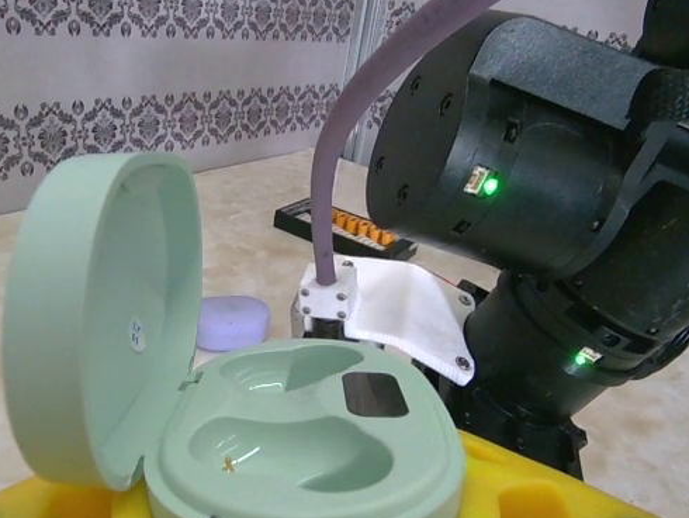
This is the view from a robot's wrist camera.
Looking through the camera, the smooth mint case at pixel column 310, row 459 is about 70 millimetres away.
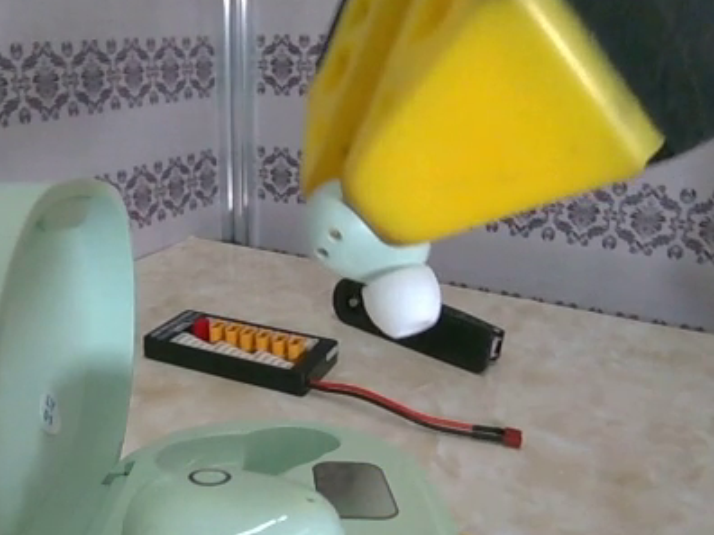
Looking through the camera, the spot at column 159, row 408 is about 482 millimetres away.
